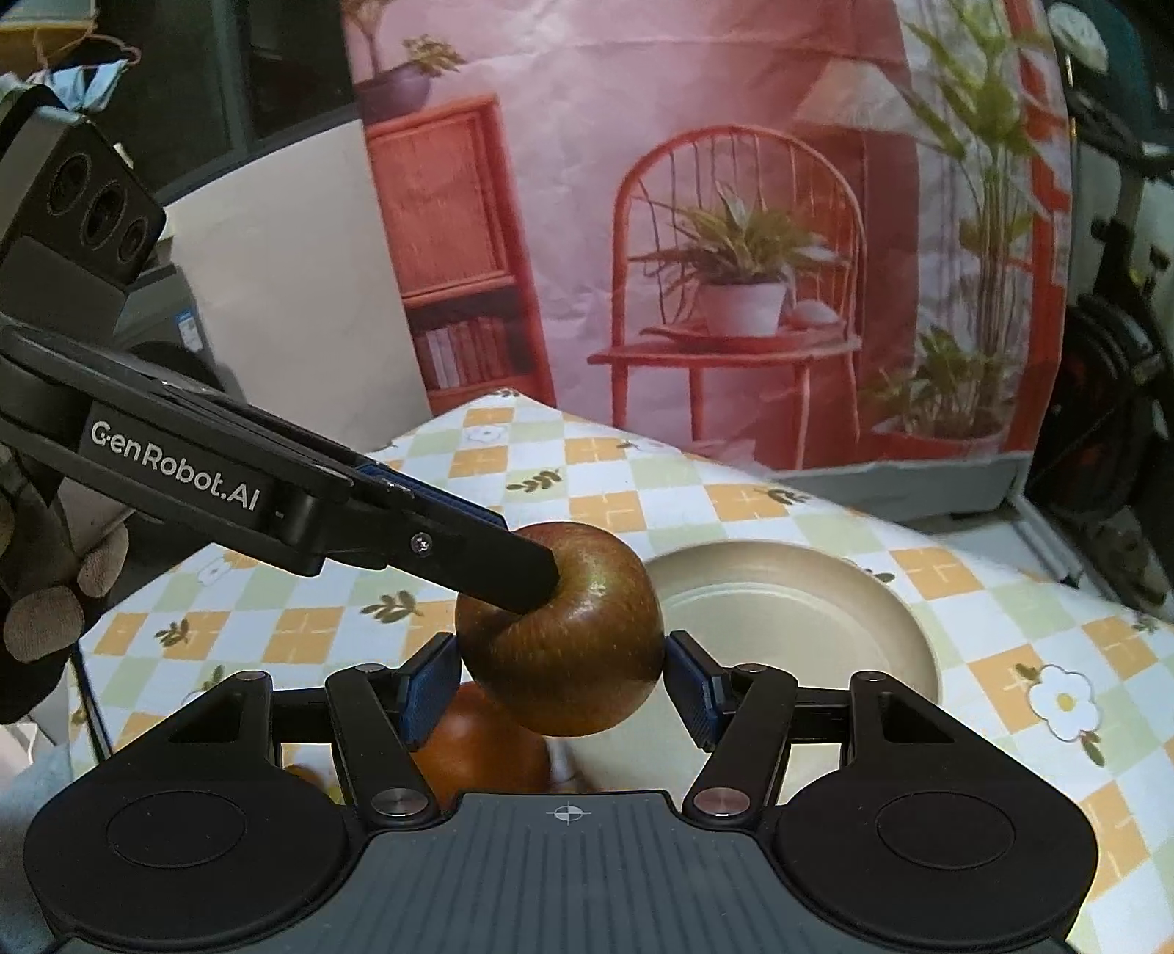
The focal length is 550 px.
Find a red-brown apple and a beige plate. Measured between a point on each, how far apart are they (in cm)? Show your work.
Red-brown apple: at (588, 639), depth ≈ 12.5 cm
Beige plate: at (800, 610), depth ≈ 29.4 cm
Difference in the image plane ≈ 13.5 cm
Depth difference = 29.4 - 12.5 = 16.9 cm
Distance = √(difference in the image plane² + depth difference²) = √(13.5² + 16.9²) = 21.6 cm
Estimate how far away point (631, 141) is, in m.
0.643
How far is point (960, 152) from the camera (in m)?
0.570
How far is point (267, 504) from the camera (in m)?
0.085
